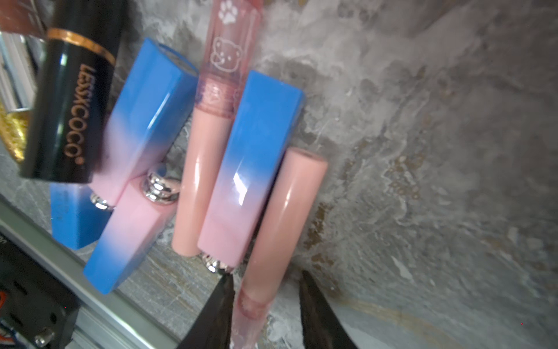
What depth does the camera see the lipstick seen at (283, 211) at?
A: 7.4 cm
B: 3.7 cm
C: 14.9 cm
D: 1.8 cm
A: 7.4 cm

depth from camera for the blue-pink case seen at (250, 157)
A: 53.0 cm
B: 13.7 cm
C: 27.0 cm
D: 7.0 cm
D: 7.0 cm

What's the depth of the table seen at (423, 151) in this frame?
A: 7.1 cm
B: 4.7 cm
A: 7.1 cm

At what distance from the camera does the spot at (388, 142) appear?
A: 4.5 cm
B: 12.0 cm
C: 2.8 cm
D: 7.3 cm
D: 7.3 cm

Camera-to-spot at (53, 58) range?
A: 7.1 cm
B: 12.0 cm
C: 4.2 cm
A: 7.1 cm

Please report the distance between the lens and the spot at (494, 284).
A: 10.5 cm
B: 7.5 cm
B: 7.5 cm

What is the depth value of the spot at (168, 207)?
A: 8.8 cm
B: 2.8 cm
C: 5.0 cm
A: 8.8 cm

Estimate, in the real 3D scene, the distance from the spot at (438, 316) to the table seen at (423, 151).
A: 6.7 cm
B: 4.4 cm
A: 6.7 cm

